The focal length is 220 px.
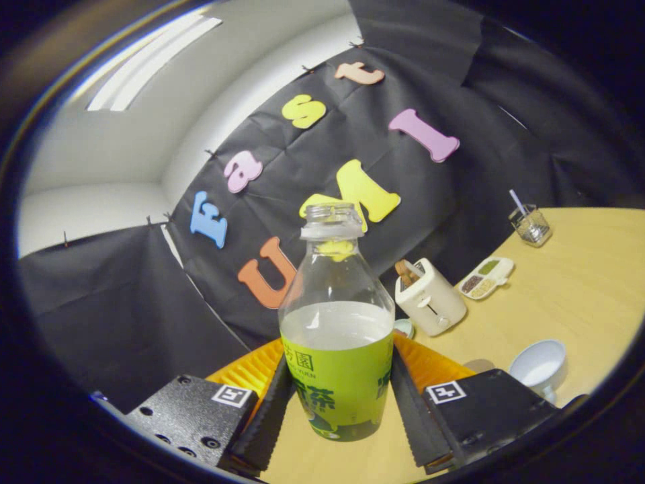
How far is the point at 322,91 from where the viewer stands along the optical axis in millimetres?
877

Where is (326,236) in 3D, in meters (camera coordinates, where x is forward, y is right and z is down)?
(0.097, 0.002, -0.003)

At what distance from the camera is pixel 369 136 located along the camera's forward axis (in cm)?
78.9

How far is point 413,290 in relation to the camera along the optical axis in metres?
0.44

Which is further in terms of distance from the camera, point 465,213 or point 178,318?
point 178,318

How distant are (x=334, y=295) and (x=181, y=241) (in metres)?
1.39

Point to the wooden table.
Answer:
(584,296)

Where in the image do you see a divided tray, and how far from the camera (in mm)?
(487, 276), 452 mm

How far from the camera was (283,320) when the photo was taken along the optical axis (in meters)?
0.10

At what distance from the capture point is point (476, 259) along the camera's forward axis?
2.106 feet

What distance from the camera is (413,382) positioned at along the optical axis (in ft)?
0.23

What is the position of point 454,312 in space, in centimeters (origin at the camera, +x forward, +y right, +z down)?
(39.5, 29.3, 18.3)

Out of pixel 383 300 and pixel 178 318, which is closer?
pixel 383 300

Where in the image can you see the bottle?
[338, 323]

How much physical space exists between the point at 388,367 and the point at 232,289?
41.84 inches

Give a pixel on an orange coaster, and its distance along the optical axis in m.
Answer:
[251,370], 0.087 m

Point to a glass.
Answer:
(531, 224)

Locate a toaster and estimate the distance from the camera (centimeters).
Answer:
(430,298), 41.0 centimeters

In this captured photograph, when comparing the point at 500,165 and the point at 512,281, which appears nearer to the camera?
the point at 512,281

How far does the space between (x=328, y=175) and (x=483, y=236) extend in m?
0.67

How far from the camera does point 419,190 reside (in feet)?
2.34

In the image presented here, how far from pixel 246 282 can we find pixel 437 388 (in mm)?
1050

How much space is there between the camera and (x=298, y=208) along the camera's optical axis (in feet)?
3.00
